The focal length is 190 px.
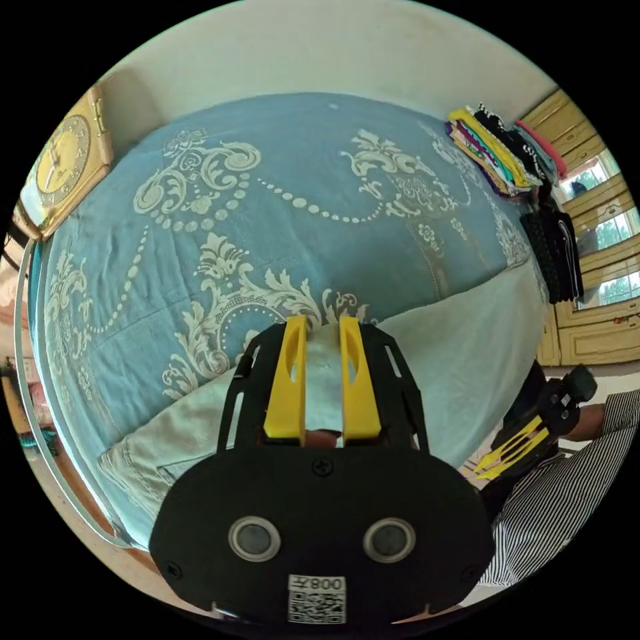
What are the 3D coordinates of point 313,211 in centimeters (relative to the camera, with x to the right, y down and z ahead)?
(-1.7, -20.4, 29.6)

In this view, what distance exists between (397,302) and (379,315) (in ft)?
0.143

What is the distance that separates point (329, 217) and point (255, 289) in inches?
7.12

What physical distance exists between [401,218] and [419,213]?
0.069m

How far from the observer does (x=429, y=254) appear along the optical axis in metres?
0.339

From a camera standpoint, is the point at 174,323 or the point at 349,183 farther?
the point at 349,183

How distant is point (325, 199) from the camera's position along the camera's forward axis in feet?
0.999

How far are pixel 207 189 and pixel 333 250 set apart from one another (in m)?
0.277

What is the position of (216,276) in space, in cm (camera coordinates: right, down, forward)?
(-16.2, -7.6, 25.0)

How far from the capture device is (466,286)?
35.2 cm

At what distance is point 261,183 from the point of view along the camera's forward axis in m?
0.283

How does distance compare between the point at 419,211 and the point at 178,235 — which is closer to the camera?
the point at 178,235

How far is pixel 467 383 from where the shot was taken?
0.301 m

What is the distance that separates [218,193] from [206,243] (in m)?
0.116

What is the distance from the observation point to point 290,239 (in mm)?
281

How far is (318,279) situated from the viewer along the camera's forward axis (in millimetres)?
282

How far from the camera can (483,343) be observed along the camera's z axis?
0.322 meters

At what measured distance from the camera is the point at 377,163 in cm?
34.9

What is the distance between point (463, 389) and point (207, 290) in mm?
484

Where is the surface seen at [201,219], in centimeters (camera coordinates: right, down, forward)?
(-21.3, -18.7, 25.3)
